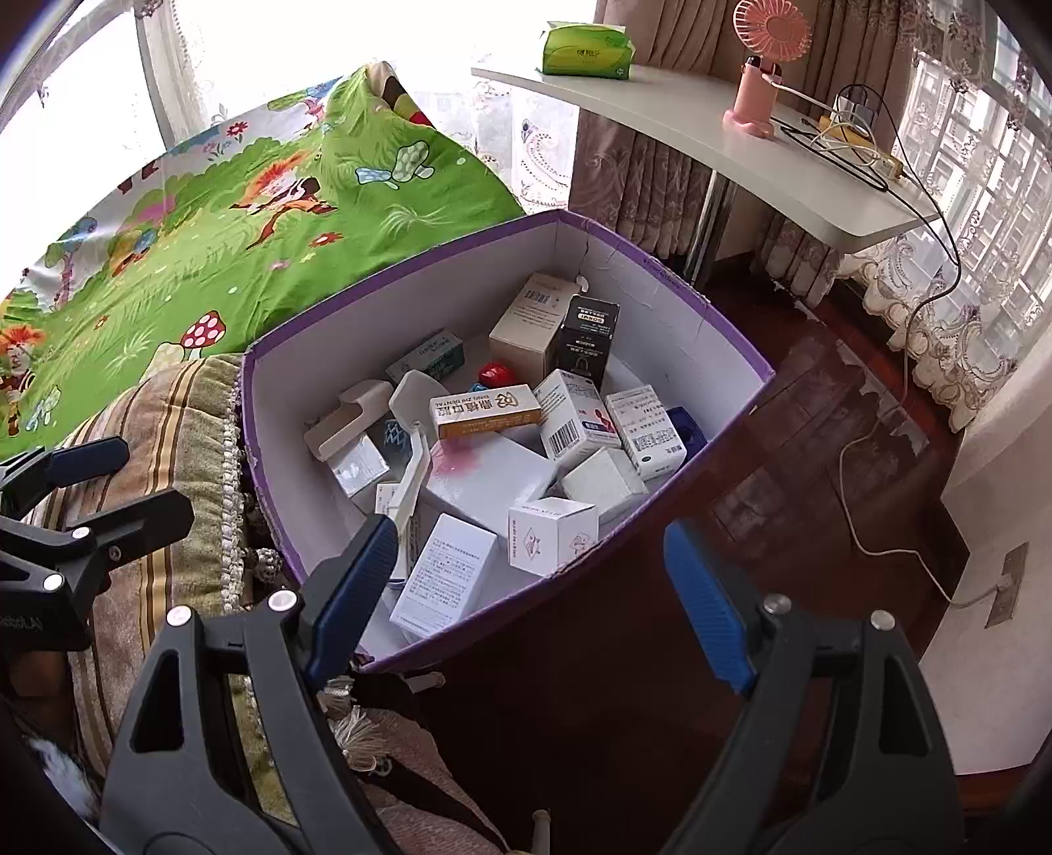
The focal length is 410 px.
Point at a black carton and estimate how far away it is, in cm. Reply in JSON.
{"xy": [588, 336], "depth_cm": 29.3}
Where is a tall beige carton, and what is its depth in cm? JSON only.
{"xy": [528, 321], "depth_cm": 33.9}
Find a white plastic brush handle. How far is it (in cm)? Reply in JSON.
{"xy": [413, 478], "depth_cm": 26.3}
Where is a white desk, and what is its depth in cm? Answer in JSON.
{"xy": [723, 131], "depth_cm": 30.9}
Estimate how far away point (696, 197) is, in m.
1.00
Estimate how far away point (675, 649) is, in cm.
68.4
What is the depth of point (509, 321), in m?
0.34
